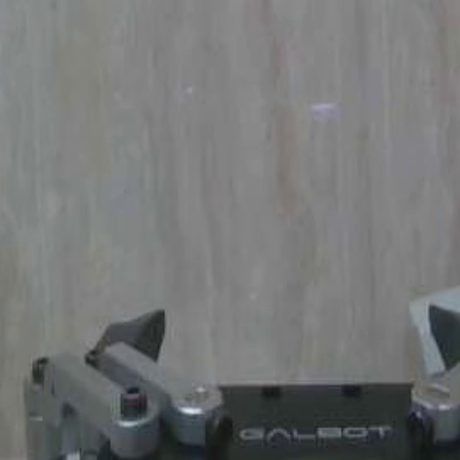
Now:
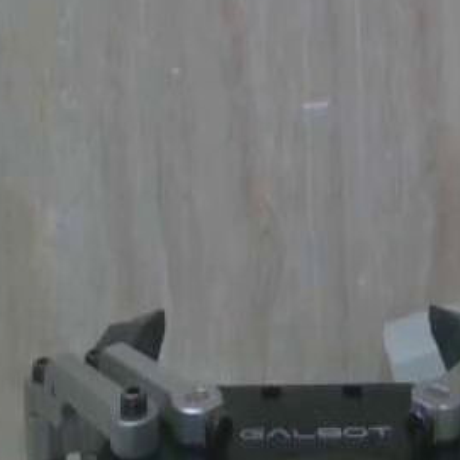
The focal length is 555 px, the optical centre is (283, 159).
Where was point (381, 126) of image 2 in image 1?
[405, 124]
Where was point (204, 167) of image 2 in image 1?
[244, 161]
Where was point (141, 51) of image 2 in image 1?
[187, 56]
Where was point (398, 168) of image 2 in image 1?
[420, 162]
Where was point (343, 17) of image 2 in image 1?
[371, 26]
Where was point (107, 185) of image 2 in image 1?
[156, 178]
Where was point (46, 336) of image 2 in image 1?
[100, 316]
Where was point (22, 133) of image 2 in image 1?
[78, 131]
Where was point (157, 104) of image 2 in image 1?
[201, 104]
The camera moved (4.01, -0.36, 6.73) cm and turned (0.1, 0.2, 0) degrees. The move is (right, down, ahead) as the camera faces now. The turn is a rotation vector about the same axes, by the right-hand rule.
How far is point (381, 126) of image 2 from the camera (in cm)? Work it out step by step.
Same point in image 1: (405, 124)
Lens distortion: small, but non-square pixels can throw off triangulation
Estimated depth ≈ 64.2 cm
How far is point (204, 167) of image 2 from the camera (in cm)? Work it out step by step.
Same point in image 1: (244, 161)
Lens distortion: small
With the camera's turn undone = (244, 161) rotated by (-0.1, -0.2, 0) degrees = (242, 162)
Parallax in x = 242 - 204 = 38 px
Pixels from centre = 242 - 283 = -41 px
Depth = (focal length * move right - pixels from centre * move ahead) / parallax = (555 * 4.01 - (-41) * 6.73) / 38 = (2225.55 - (-275.93)) / 38 = 2501.48 / 38 = 65.8 cm
